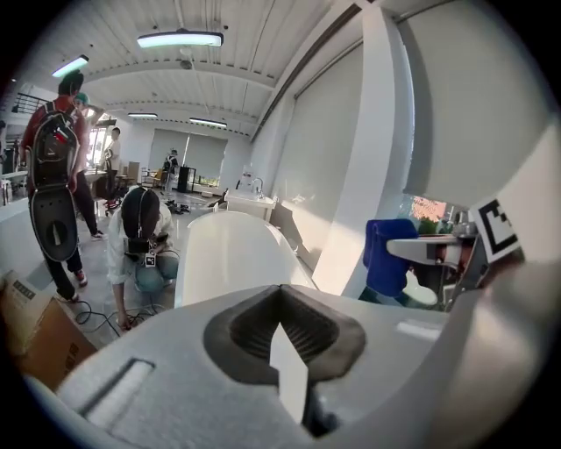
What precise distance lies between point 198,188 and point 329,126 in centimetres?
475.5

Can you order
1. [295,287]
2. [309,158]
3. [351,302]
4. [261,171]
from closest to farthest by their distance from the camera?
[351,302]
[295,287]
[309,158]
[261,171]

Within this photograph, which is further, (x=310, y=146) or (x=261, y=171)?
(x=261, y=171)

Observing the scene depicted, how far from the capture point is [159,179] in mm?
3382

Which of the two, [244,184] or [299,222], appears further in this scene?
[244,184]

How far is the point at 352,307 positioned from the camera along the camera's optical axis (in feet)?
0.20

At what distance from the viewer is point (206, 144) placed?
382.9 centimetres

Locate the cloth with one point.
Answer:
(389, 255)

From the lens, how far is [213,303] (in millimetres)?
67

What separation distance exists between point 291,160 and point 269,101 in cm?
182.4

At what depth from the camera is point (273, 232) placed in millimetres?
1070

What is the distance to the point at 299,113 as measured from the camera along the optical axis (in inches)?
59.15

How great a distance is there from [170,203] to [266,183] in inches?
89.69

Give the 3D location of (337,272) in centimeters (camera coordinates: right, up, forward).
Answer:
(25.9, -22.2, 53.7)

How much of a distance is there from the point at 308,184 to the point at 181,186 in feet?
16.11

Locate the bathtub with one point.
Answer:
[232,255]

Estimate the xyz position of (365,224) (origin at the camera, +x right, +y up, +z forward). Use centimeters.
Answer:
(31.8, -1.0, 44.1)

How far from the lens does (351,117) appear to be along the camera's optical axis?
0.68m

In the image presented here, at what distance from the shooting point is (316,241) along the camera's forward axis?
0.91 m
